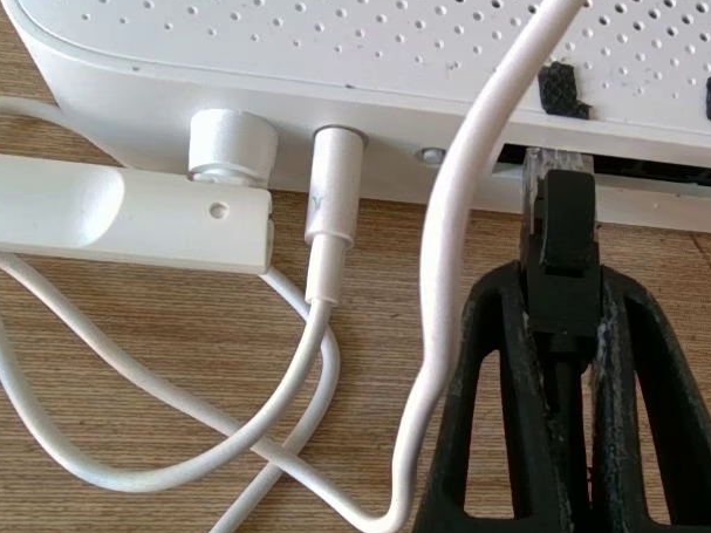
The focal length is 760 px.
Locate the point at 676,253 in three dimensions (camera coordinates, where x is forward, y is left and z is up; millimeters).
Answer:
(182, -80, 4)

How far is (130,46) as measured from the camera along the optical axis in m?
0.14

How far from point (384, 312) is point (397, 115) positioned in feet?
0.15

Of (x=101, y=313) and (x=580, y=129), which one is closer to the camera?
(x=580, y=129)

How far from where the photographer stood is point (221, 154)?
147 millimetres

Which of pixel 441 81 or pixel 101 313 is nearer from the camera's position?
pixel 441 81

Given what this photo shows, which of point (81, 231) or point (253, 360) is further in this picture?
point (253, 360)

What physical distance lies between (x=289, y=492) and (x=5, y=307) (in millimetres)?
68

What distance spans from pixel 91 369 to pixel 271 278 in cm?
3.9

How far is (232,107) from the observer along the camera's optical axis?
14.8 cm

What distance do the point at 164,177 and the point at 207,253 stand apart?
1.6cm

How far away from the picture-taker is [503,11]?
0.489 ft

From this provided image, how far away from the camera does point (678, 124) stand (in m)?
0.14

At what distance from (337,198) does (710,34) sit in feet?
0.28

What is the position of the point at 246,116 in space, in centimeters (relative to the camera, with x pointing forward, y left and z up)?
(14.9, 1.9, 2.7)

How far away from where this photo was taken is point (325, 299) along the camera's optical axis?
14.1 cm

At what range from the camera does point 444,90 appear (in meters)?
0.14

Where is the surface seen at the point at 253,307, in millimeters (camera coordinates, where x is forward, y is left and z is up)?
(169, 21, -9)

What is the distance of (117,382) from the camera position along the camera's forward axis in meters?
0.16

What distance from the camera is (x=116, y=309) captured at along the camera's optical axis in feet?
0.55

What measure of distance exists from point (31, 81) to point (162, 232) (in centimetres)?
6.6
